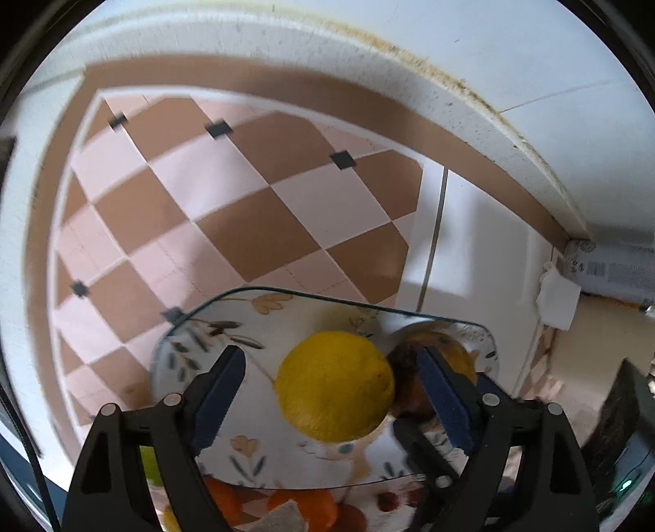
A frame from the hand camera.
Q: The yellow citrus at [335, 387] is how far from the camera?
A: 10cm
Q: What's the depth of the spot at pixel [156, 291] in this frame?
A: 13cm
Q: Find which of the spot at pixel [223, 110] and the spot at pixel [434, 171] lies farther from the camera.
A: the spot at pixel [434, 171]
